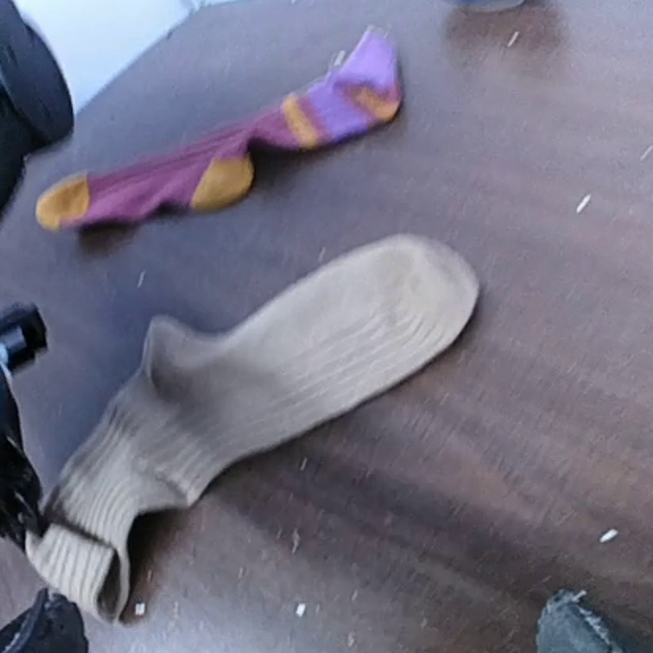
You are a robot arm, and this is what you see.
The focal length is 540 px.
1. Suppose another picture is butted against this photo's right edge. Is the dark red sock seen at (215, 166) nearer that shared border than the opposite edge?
no
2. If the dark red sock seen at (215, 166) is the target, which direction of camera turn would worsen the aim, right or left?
right
